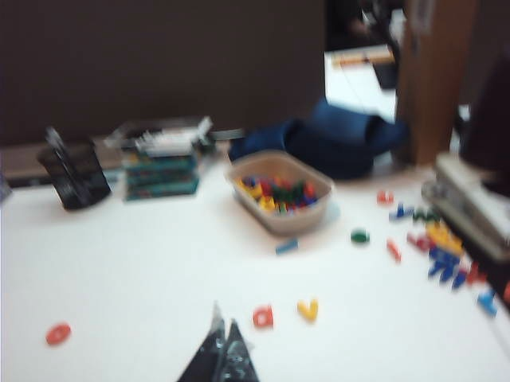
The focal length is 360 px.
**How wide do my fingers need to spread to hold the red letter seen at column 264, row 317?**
2.3 cm

